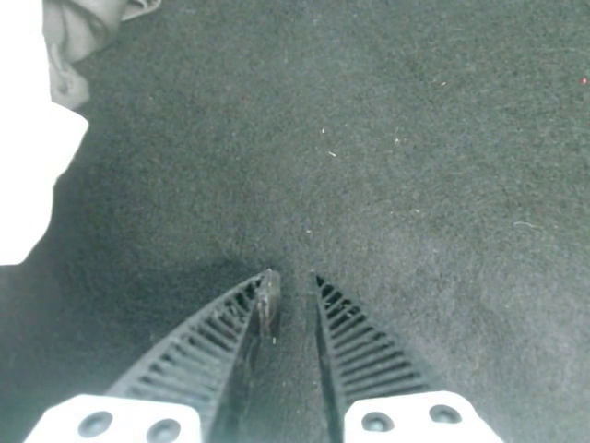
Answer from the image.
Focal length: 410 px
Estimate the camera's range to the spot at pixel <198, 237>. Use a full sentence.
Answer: The spot at pixel <198, 237> lies at roughly 149mm from the camera.
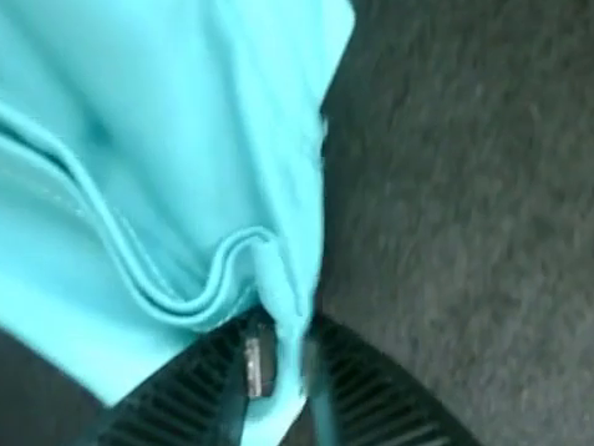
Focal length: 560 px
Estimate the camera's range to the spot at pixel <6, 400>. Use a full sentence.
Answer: The spot at pixel <6, 400> lies at roughly 150mm from the camera.
